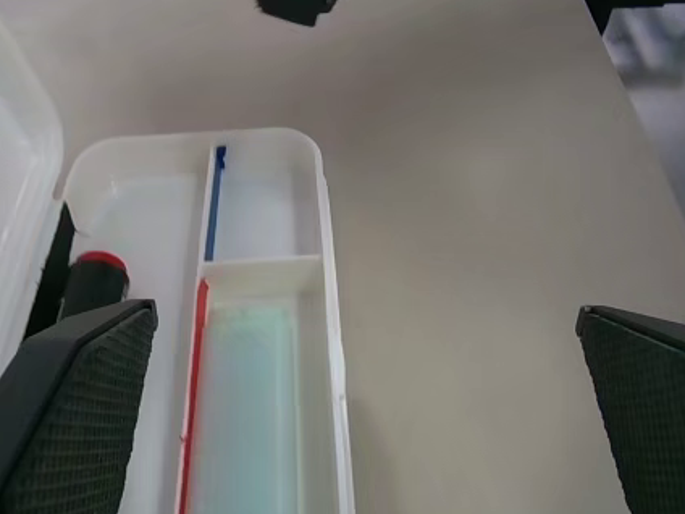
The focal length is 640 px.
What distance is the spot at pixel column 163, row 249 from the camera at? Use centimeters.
That's 18.5 centimeters.
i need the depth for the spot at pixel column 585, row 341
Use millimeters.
It's about 101 millimeters away.
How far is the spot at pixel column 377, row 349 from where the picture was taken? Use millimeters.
Somewhere near 161 millimeters.
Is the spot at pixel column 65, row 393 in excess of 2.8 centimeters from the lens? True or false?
True.
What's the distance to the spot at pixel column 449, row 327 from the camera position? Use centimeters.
It's 16.4 centimeters away.
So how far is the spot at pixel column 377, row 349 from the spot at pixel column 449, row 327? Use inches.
Around 0.8 inches, point to point.
